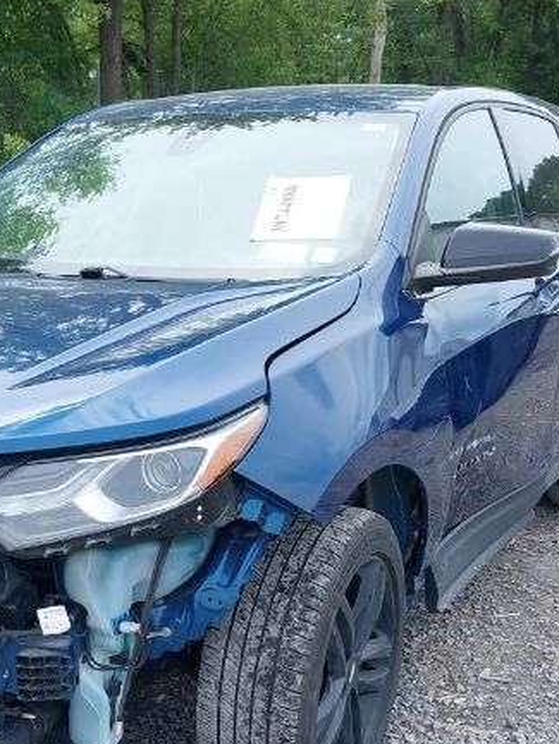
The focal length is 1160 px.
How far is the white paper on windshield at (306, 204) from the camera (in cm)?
324.4
